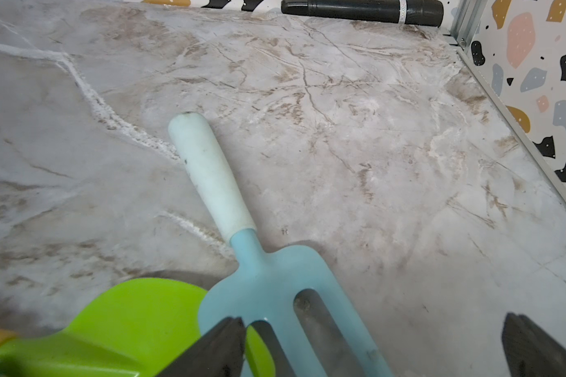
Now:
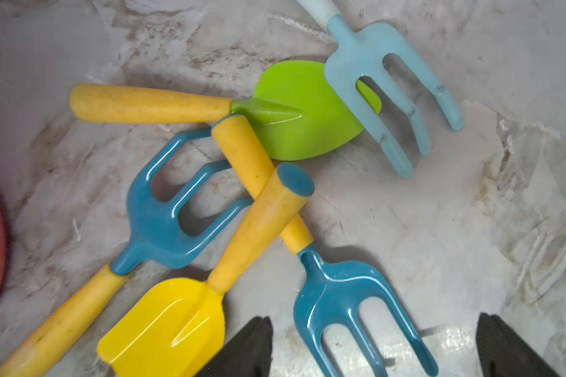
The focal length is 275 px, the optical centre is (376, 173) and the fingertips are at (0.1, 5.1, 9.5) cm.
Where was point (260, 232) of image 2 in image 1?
out of view
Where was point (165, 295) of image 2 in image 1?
out of view
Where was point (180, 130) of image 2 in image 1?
out of view
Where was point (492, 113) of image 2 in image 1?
out of view
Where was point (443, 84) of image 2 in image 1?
[376, 346]
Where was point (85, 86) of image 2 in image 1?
out of view
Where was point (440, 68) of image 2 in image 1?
[374, 316]
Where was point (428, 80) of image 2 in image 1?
[355, 338]
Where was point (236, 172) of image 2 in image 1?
out of view
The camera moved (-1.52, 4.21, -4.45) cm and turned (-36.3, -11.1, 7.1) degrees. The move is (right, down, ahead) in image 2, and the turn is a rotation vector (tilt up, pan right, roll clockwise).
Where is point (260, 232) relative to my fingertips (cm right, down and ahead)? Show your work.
Match in image 1: out of view, so can't triangulate
Depth ≈ 16.7 cm
Right of the camera ≈ -7.0 cm
Down from the camera ≈ 3.4 cm
From the fingertips = (right, down, depth) - fingertips = (-7.0, 3.4, 16.7) - (0.1, 5.1, 9.5) = (-7.1, -1.7, 7.2) cm
Between the fingers? no
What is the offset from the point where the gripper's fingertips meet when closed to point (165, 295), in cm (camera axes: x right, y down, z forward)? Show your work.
Match in image 1: out of view, so can't triangulate
Depth ≈ 20.4 cm
Right of the camera ≈ -15.6 cm
Down from the camera ≈ 8.5 cm
From the fingertips = (right, down, depth) - fingertips = (-15.6, 8.5, 20.4) - (0.1, 5.1, 9.5) = (-15.7, 3.4, 10.9) cm
Between the fingers? no
